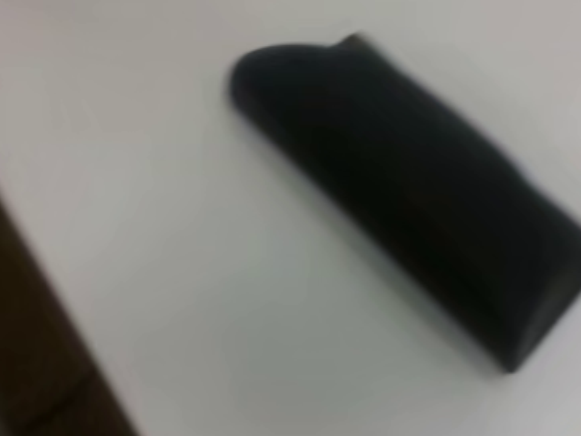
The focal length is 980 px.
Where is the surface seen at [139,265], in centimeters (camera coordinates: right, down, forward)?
(-6.0, 1.9, 39.9)

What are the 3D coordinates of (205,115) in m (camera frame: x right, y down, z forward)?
(-0.037, -0.044, 0.429)

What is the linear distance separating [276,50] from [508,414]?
0.183 metres

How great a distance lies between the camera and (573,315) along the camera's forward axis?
1.209ft

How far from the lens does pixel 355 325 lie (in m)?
0.376

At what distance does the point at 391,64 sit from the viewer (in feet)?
1.379

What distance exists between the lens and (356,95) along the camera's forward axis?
0.404 metres

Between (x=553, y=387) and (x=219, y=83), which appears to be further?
(x=219, y=83)

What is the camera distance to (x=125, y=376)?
378mm

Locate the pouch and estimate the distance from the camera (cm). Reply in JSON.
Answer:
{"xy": [423, 195], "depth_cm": 37.2}

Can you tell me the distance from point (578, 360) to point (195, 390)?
144 millimetres

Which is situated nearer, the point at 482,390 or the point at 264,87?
the point at 482,390

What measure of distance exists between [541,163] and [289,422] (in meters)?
0.148

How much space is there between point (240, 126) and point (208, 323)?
0.091 m

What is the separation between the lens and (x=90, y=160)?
42.5 centimetres

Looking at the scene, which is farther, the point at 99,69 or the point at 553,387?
the point at 99,69

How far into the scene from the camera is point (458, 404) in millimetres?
357

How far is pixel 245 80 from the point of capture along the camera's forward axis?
0.422 meters
